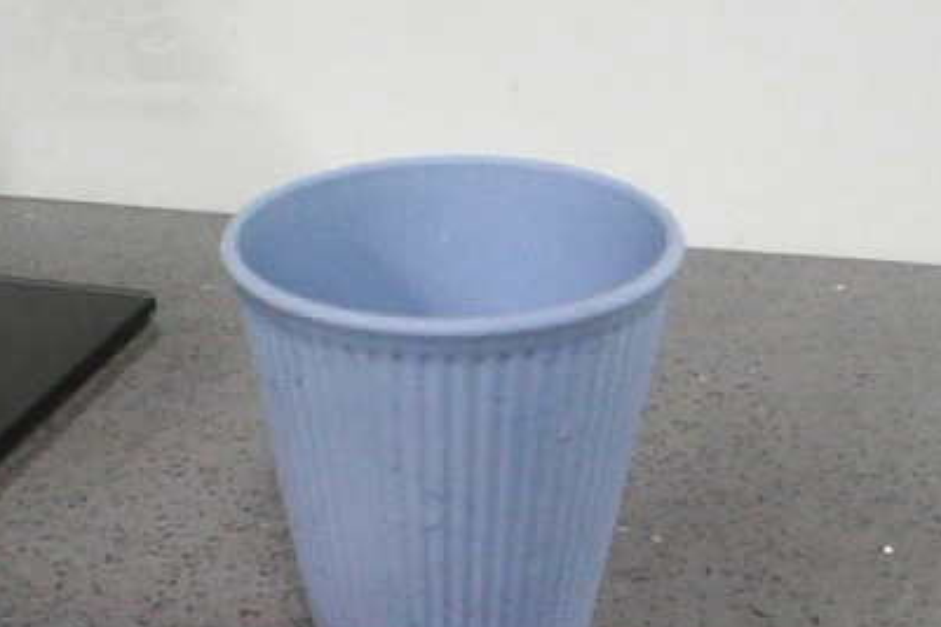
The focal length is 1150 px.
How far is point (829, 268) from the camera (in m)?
0.446
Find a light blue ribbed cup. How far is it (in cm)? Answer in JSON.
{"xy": [442, 433], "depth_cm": 17.6}
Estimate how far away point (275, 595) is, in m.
0.289
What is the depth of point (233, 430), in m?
0.359
